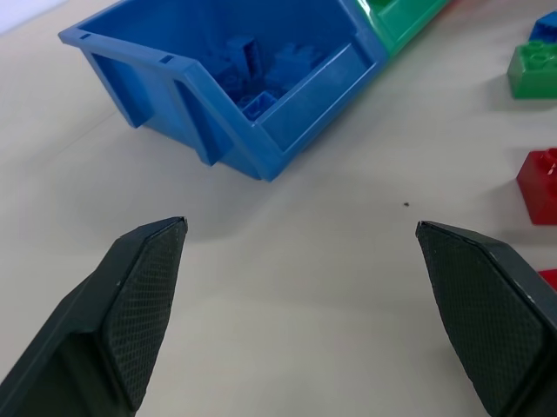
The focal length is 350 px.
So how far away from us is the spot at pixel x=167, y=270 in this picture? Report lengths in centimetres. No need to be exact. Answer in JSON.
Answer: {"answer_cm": 9}
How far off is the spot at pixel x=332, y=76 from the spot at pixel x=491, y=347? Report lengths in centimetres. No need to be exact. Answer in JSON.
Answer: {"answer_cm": 17}
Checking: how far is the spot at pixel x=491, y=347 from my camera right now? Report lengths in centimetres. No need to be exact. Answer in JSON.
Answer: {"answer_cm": 7}
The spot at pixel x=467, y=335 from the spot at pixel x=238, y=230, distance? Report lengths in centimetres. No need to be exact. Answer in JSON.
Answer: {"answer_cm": 13}
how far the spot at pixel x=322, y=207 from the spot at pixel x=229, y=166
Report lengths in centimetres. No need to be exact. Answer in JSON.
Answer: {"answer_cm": 7}
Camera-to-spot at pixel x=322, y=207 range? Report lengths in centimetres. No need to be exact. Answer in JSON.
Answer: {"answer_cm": 19}
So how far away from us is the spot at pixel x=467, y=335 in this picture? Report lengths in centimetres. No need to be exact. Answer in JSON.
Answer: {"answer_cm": 8}
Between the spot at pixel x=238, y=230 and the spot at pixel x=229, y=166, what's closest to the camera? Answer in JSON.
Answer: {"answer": "spot at pixel x=238, y=230"}
